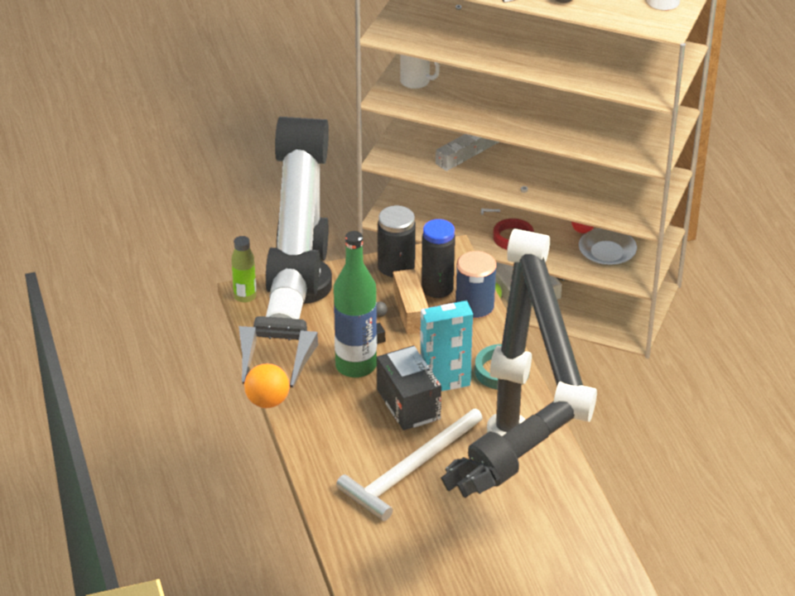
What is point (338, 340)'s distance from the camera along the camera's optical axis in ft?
11.756

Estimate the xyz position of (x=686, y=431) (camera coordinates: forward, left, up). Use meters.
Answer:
(4.748, -0.689, -0.319)

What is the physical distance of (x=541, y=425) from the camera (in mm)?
3151

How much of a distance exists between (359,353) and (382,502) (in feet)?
1.111

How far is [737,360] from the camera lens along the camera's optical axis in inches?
194.45

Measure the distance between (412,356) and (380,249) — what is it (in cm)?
33.0

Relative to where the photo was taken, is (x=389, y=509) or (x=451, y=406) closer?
(x=389, y=509)

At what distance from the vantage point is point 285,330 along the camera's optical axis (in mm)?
3479

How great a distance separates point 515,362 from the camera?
3.361 m

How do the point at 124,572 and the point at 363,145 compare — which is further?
the point at 363,145

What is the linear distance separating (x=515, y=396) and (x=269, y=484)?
132.6 centimetres

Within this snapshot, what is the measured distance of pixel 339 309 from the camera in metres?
3.528

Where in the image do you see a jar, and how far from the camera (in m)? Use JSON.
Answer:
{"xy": [438, 258], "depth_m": 3.720}

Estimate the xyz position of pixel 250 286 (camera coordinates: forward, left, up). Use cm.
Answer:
(376.1, 27.8, 2.1)

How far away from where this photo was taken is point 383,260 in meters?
3.812

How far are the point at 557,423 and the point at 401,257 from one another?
733mm

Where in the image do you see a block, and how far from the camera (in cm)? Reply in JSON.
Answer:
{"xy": [409, 300], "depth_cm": 370.4}

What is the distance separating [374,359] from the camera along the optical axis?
3.623 meters

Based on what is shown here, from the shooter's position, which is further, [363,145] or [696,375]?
[363,145]
